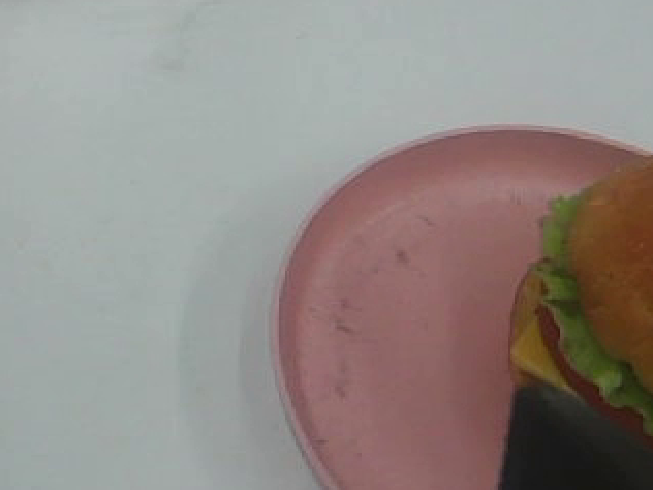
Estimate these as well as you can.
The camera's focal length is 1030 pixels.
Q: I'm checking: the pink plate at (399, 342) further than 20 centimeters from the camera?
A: Yes
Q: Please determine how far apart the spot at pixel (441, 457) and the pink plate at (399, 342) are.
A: 4.8 centimeters
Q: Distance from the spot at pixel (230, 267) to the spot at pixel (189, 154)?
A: 6.4 centimeters
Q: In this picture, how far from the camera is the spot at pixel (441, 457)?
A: 37.9 centimeters
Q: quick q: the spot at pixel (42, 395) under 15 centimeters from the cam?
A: No
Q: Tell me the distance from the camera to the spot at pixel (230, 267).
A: 42.1 centimeters
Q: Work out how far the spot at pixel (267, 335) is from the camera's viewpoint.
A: 40.4 centimeters
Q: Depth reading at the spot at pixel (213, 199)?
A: 44.0 centimeters
